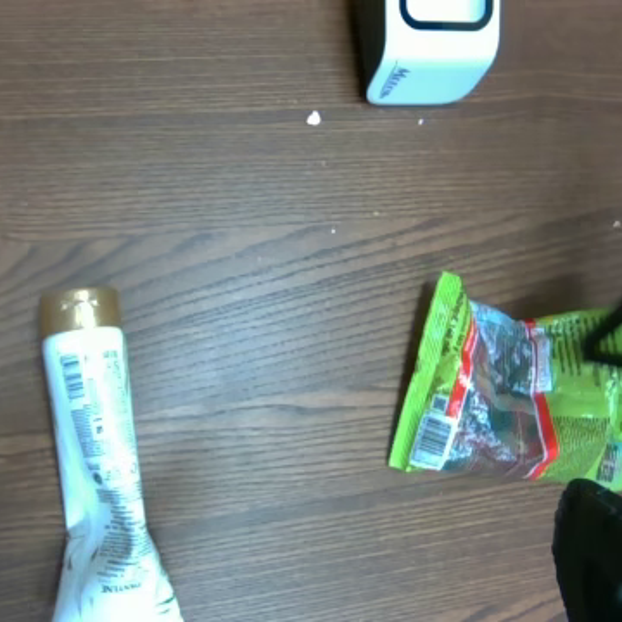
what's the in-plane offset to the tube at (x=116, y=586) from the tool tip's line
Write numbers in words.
seven centimetres to the left / twenty centimetres down

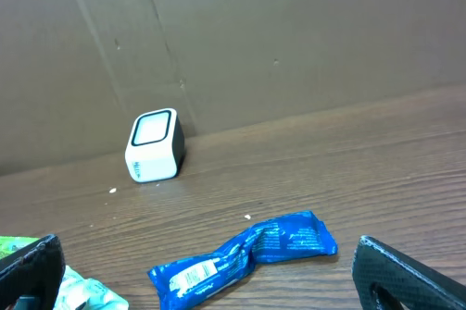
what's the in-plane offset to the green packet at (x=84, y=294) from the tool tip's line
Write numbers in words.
eleven centimetres to the left / seventeen centimetres down

